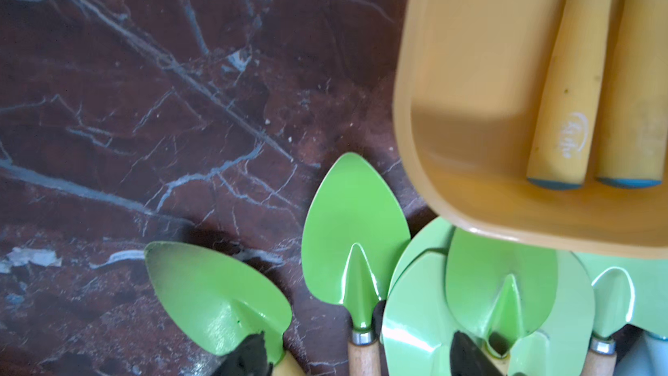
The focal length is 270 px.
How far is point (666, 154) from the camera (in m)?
0.138
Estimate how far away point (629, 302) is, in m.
0.183
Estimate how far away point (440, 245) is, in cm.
18.1
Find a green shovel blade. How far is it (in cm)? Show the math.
Position in the image: (219, 298)
Edges: (152, 284), (289, 324)
Apparent size = √((289 - 152)² + (324 - 284)²) = 143 px
Real size ≈ 9.0 cm
Depth = focal length × real size / apparent size = 270 × 9.0 / 143 = 17.0 cm
